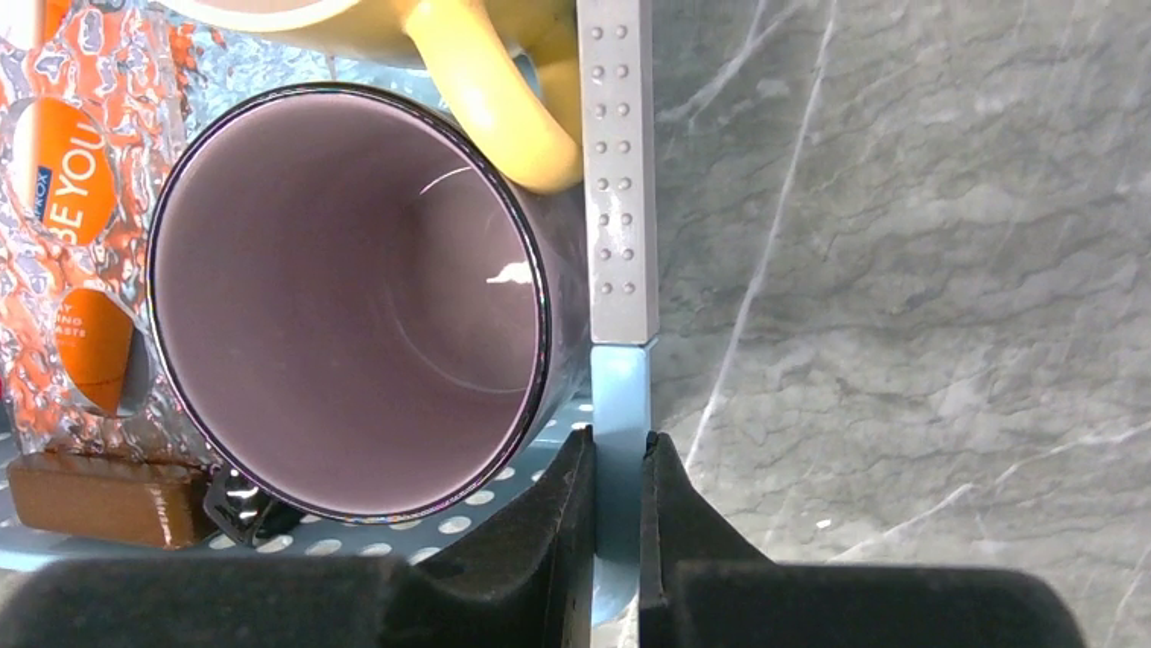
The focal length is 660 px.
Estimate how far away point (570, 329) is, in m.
0.14
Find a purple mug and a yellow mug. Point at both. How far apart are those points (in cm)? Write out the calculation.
Purple mug: at (370, 277), depth ≈ 18.3 cm
Yellow mug: at (464, 31), depth ≈ 10.9 cm
Difference across the image ≈ 5.7 cm
Depth difference = 18.3 − 10.9 = 7.4 cm
Distance = √(difference across the image² + depth difference²) = √(5.7² + 7.4²) = 9.3 cm
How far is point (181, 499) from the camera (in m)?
0.17
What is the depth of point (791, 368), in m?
0.21
